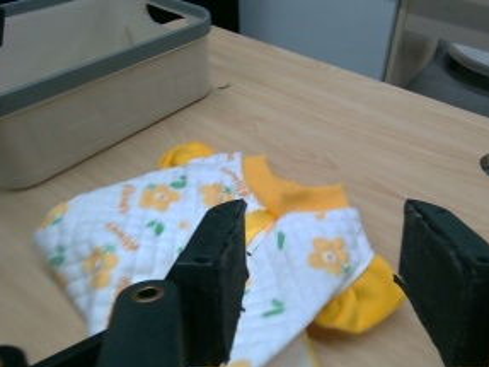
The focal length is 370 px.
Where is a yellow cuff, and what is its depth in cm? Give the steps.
Position in the image: (368, 301)
Endpoints: (347, 289), (379, 320)
Apparent size = sqrt((379 - 347)^2 + (320 - 289)^2) = 45 px
Real size: about 2.7 cm
Depth = focal length * real size / apparent size = 370 * 2.7 / 45 = 22.2 cm
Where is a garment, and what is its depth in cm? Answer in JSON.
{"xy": [113, 234], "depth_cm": 24.2}
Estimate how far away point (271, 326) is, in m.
0.207
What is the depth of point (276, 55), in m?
0.532
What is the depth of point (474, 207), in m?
0.326
